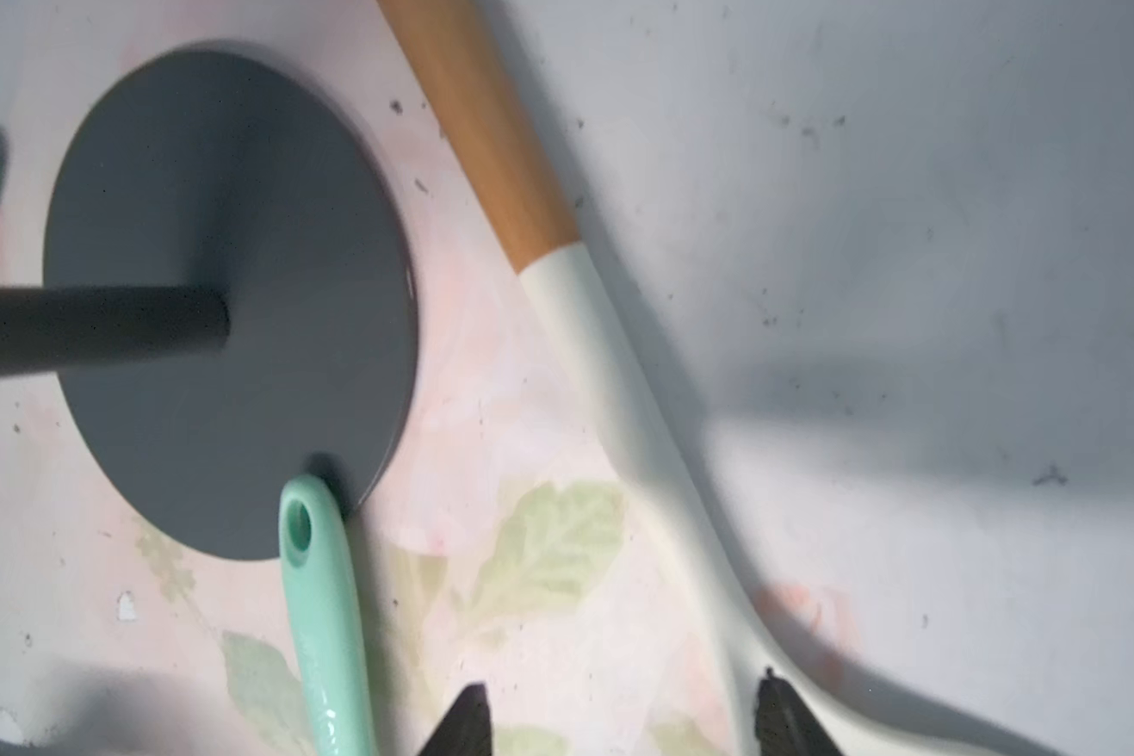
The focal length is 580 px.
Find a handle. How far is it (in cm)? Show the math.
Location: (319, 580)
Endpoints: (299, 669), (364, 659)
Span in pixels = √((364 - 299)² + (669 - 659)²) = 66 px
Physical span ≈ 1.9 cm
Depth = focal length · physical span / span in pixels = 580 · 1.9 / 66 = 16.7 cm
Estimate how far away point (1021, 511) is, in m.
0.12
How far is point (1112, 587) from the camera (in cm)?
11.9
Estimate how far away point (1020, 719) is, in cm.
12.7
